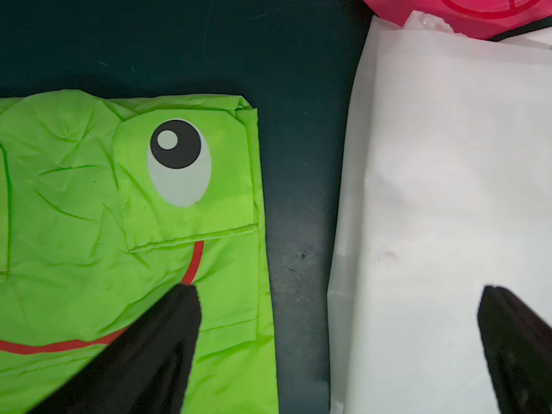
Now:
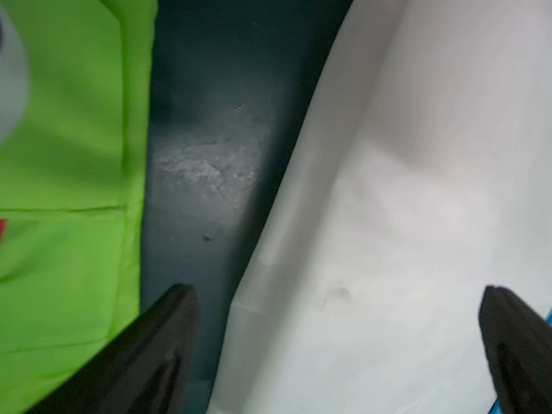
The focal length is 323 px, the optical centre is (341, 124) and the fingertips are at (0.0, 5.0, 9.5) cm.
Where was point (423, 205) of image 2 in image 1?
[428, 185]
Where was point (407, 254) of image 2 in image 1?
[429, 220]
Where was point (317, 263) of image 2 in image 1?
[367, 236]
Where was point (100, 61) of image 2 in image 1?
[239, 146]
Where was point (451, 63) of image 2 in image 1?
[409, 98]
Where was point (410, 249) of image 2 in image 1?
[431, 216]
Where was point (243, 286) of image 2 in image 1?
[332, 278]
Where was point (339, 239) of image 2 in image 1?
[376, 216]
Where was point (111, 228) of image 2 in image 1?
[252, 238]
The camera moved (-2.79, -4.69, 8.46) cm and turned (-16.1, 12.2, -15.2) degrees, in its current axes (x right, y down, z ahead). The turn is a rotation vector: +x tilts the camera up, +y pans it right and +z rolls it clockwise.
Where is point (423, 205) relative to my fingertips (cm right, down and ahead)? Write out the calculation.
Match in image 1: (428, 185)
Lens distortion: small
Without the rotation = (428, 185) rotated by (16.1, -12.2, 15.2) degrees = (350, 104)
Shift in y = 104 − 205 = -101 px
Pixels from centre = 104 − 124 = -20 px
Depth = (focal length × move down − pixels from centre × move ahead) / shift = (323 × (-4.69) − (-20) × 8.46) / (-101) = (-1514.87 − (-169.2)) / (-101) = -1345.67 / (-101) = 13.3 cm
Right of the camera ≈ 3.4 cm
Down from the camera ≈ 3.1 cm
From the fingertips = (right, down, depth) − fingertips = (3.4, 3.1, 13.3) − (0.0, 5.0, 9.5) = (3.4, -1.9, 3.8) cm
Would the fingertips close on that exact spot? no
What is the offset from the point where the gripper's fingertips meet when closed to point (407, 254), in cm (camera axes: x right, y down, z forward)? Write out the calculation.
Match in image 1: (429, 220)
Lens distortion: small
Without the rotation = (429, 220) rotated by (16.1, -12.2, 15.2) degrees = (342, 135)
Shift in y = 135 − 254 = -119 px
Pixels from centre = 135 − 124 = 11 px
Depth = (focal length × move down − pixels from centre × move ahead) / shift = (323 × (-4.69) − 11 × 8.46) / (-119) = (-1514.87 − 93.06) / (-119) = -1607.93 / (-119) = 13.5 cm
Right of the camera ≈ 2.7 cm
Down from the camera ≈ 5.0 cm
From the fingertips = (right, down, depth) − fingertips = (2.7, 5.0, 13.5) − (0.0, 5.0, 9.5) = (2.7, 0.0, 4.0) cm
Would the fingertips close on that exact spot? no
